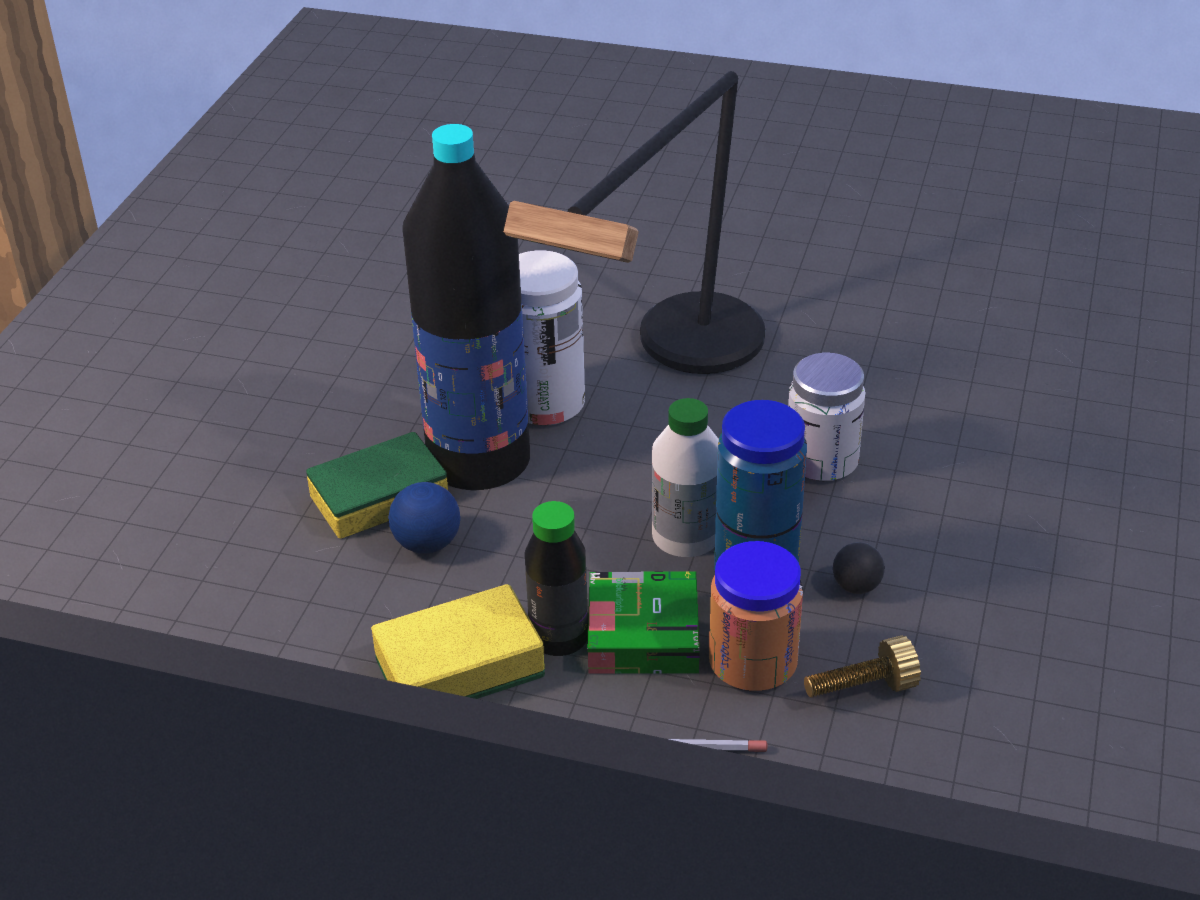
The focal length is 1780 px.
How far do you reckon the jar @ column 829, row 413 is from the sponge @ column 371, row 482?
about 0.37 meters
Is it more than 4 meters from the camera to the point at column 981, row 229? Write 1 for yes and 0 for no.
0
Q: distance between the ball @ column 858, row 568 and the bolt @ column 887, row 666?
about 0.09 meters
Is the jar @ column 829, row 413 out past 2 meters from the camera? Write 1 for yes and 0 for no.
0
